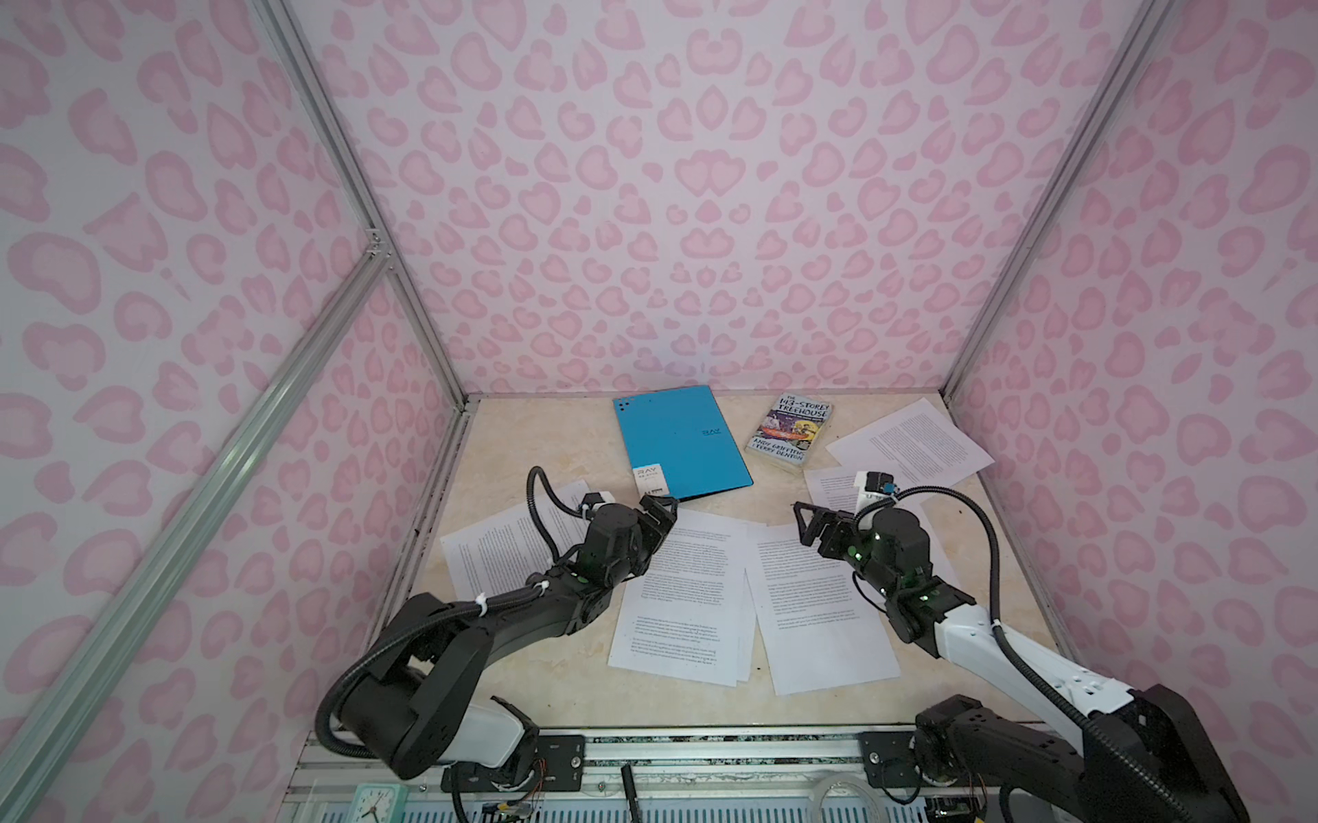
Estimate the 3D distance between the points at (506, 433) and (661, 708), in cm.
67.8
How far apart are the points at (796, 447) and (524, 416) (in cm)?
62.6
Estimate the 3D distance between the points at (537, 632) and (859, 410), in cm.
90.5
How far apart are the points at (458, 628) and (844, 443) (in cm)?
88.7
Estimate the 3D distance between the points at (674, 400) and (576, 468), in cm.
27.6
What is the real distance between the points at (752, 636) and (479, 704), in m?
0.454
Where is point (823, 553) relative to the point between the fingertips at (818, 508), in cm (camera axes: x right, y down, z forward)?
-2.0, 5.3, -10.0
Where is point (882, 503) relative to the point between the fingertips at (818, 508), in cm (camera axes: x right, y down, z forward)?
5.4, -2.6, -13.3
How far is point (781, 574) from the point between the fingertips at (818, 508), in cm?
15.8
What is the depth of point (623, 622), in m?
0.886
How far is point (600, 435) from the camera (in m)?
1.163
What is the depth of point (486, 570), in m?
0.949
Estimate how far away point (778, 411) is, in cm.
117.1
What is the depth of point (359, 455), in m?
0.909
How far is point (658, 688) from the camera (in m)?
0.820
